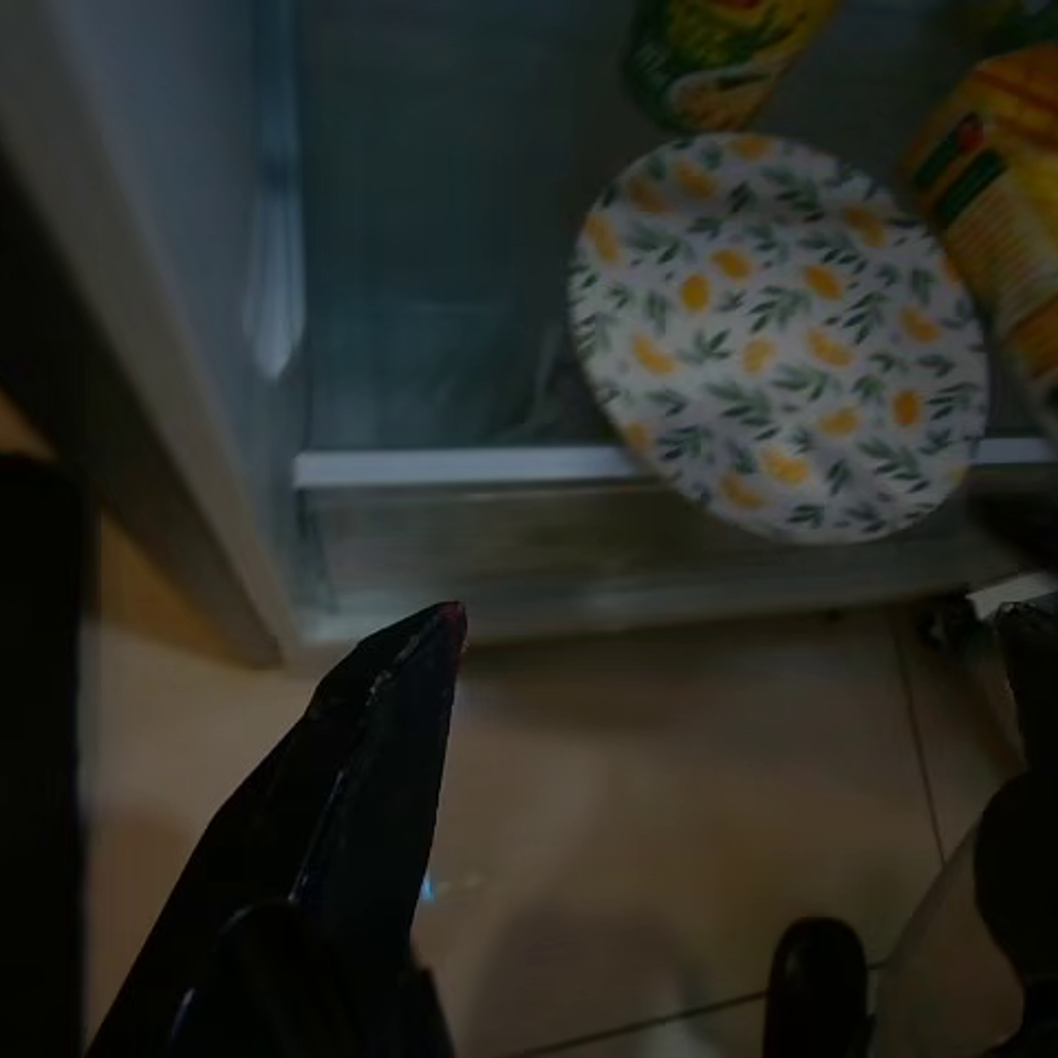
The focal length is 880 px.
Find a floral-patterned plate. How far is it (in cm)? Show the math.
Location: (776, 331)
Edge pixels: (617, 177), (940, 500)
Size in pixels = √((940 − 617)² + (500 − 177)²) = 457 px
True size ≈ 14.7 cm
Depth = focal length × true size / size in pixels = 880 × 14.7 / 457 = 28.3 cm
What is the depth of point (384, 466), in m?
0.240
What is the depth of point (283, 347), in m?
0.238
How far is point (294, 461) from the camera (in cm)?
23.7
